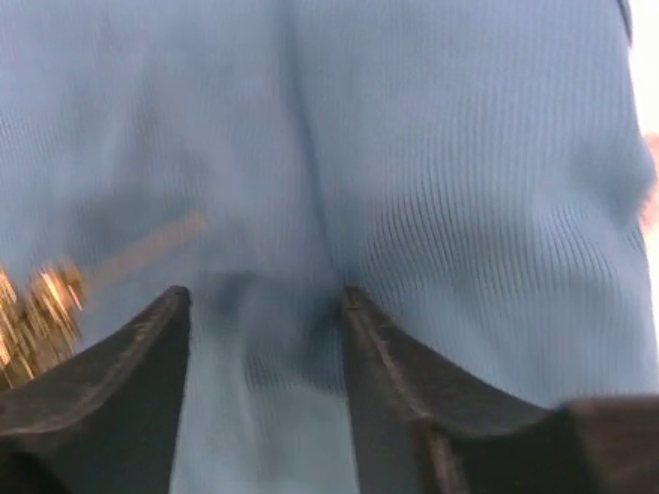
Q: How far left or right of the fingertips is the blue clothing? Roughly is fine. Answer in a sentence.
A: In the left-right direction, the blue clothing is displaced from the claw by 0.02 m right.
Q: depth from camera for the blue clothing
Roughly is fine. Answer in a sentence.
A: Seen from the camera, the blue clothing lies at a depth of 0.13 m.
